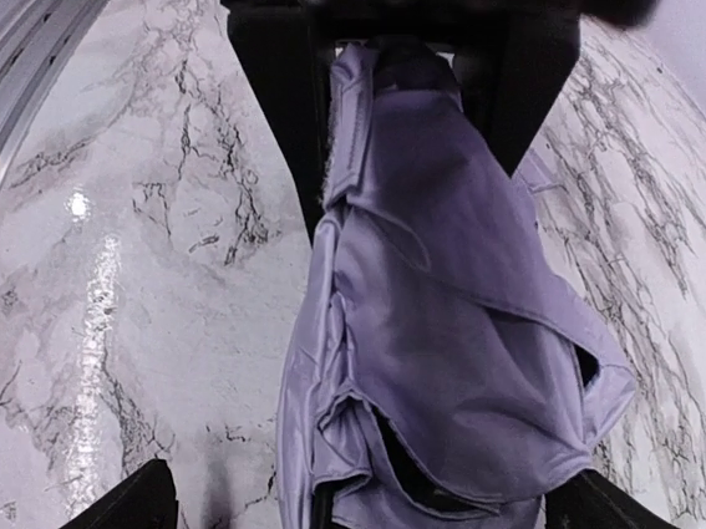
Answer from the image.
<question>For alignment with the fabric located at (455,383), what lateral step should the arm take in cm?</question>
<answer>right 1.6</answer>
